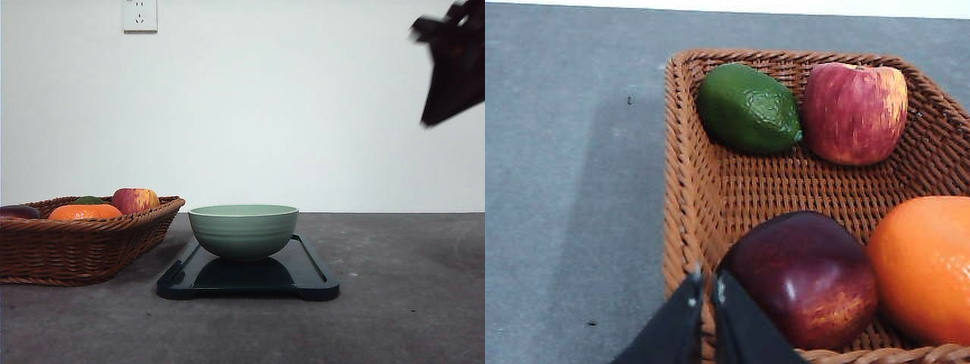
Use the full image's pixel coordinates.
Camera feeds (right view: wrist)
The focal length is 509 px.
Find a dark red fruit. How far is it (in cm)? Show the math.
Position in the image: (805, 277)
Edge pixels: (757, 225), (863, 329)
Apparent span = √((863 − 757)² + (329 − 225)²) = 148 px
Actual span ≈ 5.9 cm
Depth = focal length × actual span ÷ apparent span = 509 × 5.9 ÷ 148 = 20.3 cm
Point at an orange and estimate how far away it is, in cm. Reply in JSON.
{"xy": [961, 268], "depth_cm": 20.8}
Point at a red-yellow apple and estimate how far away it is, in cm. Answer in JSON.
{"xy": [855, 110], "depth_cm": 33.0}
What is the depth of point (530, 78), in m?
0.483
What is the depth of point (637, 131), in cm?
41.3
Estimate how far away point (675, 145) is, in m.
0.281
